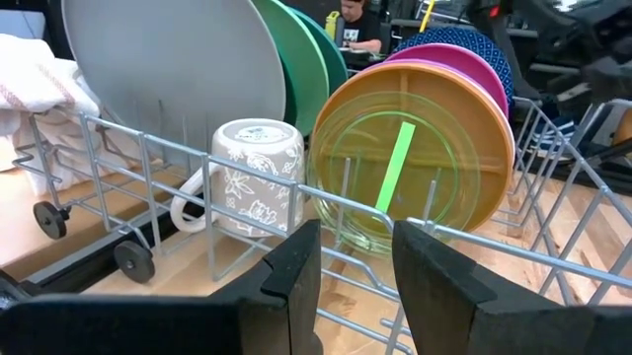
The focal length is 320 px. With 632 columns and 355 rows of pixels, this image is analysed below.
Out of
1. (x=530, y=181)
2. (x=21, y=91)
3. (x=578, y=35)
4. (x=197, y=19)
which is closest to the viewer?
(x=21, y=91)

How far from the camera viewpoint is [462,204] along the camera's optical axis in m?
0.302

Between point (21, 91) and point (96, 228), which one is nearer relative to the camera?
point (21, 91)

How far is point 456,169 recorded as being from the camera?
29.3 cm

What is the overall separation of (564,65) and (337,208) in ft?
1.390

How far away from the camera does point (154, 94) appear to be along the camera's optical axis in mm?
391

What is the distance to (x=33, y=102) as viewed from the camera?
250 mm

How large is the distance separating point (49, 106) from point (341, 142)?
25.6 cm

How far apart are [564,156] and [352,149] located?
57.8cm

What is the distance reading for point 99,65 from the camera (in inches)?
15.08

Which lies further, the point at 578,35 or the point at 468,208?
the point at 578,35

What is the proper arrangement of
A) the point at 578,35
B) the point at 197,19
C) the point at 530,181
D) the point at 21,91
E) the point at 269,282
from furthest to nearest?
the point at 530,181, the point at 578,35, the point at 197,19, the point at 21,91, the point at 269,282

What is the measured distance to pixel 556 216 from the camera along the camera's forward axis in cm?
46.9

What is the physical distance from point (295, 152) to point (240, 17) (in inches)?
5.51

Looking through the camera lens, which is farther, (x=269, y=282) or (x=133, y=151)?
(x=133, y=151)

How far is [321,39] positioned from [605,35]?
386 mm

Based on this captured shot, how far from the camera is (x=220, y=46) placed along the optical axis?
0.332 metres

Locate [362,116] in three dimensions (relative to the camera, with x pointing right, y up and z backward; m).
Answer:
(0.043, 0.062, -0.311)

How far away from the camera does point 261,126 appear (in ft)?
1.170

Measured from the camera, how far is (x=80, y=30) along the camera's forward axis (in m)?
0.360

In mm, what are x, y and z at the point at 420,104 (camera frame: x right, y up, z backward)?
(89, 67, -280)

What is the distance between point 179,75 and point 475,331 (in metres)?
0.393

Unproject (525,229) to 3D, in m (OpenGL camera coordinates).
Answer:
(0.281, -0.066, -0.430)
